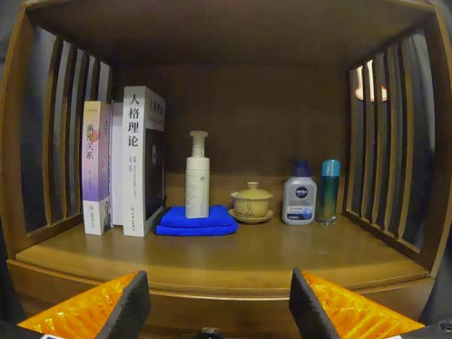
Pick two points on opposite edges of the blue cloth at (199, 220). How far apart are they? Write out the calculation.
True size ≈ 12.0 cm
Endpoints: (159, 222), (233, 219)
Apparent size = sqrt((233 - 159)^2 + (222 - 219)^2) = 74 px
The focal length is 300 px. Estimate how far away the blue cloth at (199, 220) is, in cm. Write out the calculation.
Depth = focal length * true size / apparent size = 300 * 12.0 / 74 = 48.6 cm
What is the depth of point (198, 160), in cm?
52.4
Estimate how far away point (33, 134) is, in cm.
80.5
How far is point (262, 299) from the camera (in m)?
0.274
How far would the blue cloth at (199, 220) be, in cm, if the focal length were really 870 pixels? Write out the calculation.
Depth = focal length * true size / apparent size = 870 * 12.0 / 74 = 141.1 cm
